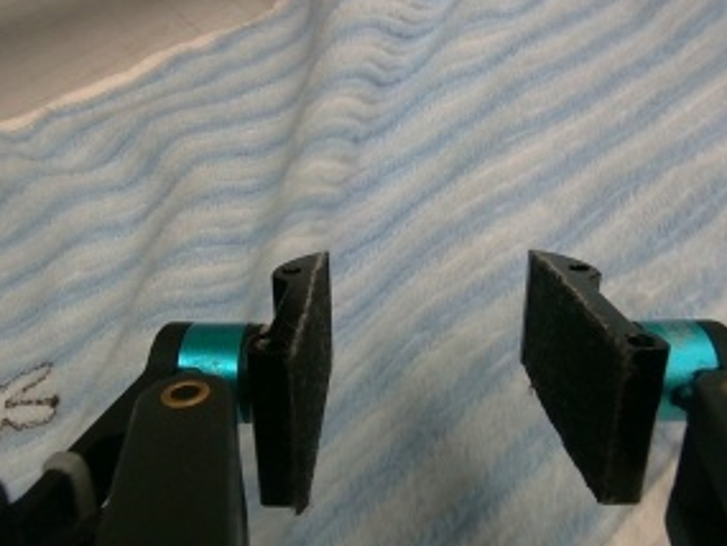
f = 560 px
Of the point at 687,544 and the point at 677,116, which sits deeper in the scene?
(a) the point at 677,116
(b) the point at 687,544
(a)
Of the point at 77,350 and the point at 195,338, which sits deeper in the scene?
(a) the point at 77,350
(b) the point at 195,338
(a)
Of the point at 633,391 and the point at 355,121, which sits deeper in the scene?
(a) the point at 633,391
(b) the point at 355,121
(b)
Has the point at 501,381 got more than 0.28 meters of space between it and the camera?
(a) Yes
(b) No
(b)
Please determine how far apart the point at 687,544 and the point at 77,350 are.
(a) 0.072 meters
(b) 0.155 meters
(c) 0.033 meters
(b)
